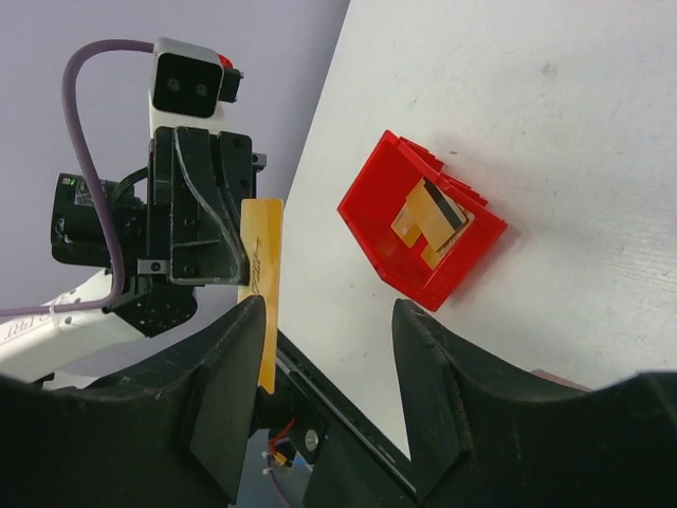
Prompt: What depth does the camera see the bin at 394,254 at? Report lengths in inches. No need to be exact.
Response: 20in.

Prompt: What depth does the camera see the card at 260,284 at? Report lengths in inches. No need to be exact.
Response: 8in.

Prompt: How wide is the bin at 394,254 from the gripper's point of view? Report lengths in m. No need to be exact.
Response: 0.12m.

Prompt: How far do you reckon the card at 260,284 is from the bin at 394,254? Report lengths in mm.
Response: 319mm.

